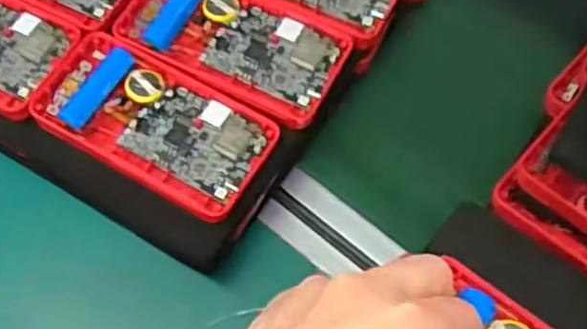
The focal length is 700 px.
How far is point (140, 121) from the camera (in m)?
0.355
